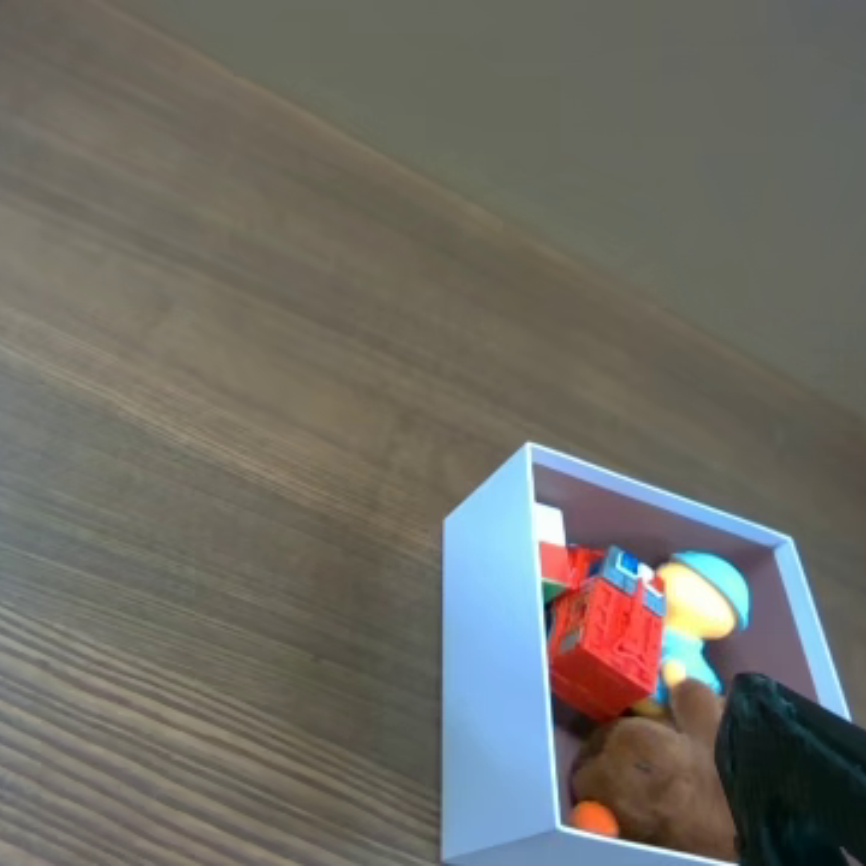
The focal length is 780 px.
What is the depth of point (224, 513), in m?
0.418
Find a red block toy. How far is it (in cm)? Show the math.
Position in the image: (607, 614)
Opposite edges: (597, 720), (614, 550)
Apparent span = sqrt((614 - 597)^2 + (720 - 550)^2) = 171 px
Real span ≈ 8.8 cm
Distance from the camera = focal length * real span / apparent span = 780 * 8.8 / 171 = 40.1 cm
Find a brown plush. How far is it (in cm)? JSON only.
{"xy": [645, 773], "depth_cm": 36.5}
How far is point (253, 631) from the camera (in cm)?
38.8
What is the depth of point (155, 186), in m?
0.542
